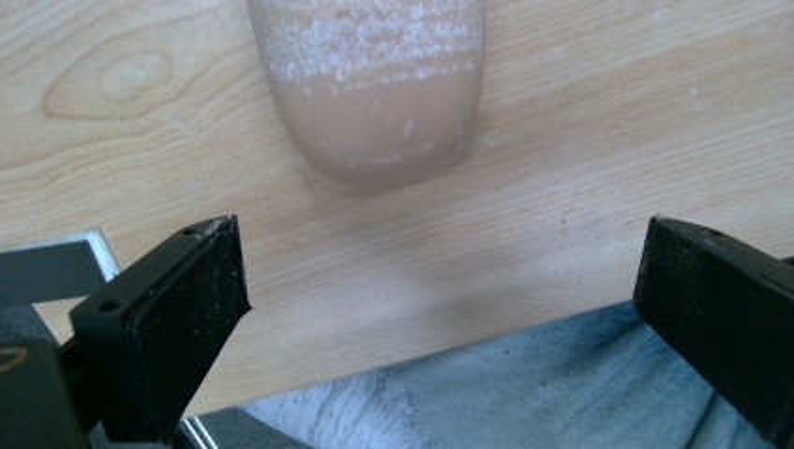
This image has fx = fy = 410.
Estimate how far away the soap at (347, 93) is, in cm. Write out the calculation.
Actual size: about 5.2 cm
Edges: (272, 93), (480, 93)
Size in the image = 480 - 272 = 208 px
Depth = focal length * actual size / size in the image = 410 * 5.2 / 208 = 10.2 cm
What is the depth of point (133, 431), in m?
0.062
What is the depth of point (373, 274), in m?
0.142
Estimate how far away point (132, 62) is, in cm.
12.0
